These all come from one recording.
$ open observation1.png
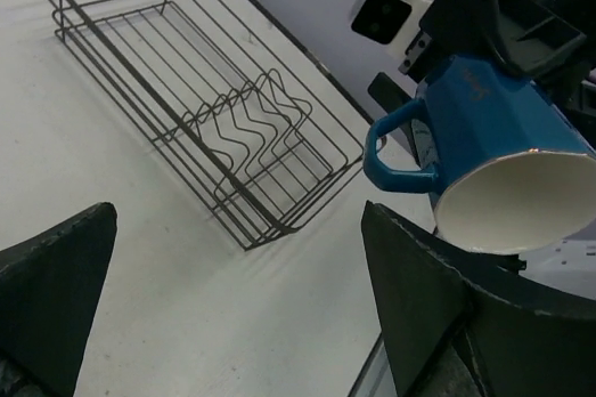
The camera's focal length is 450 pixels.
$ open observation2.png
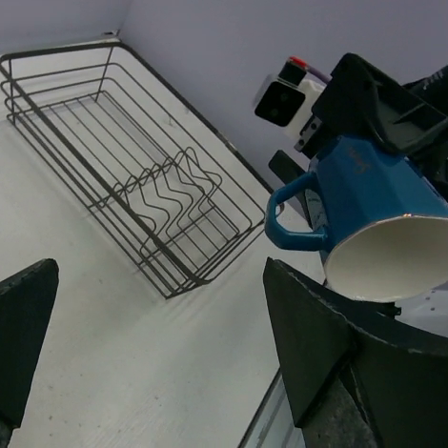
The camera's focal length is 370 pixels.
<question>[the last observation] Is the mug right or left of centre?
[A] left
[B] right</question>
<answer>B</answer>
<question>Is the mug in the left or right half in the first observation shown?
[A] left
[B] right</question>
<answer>B</answer>
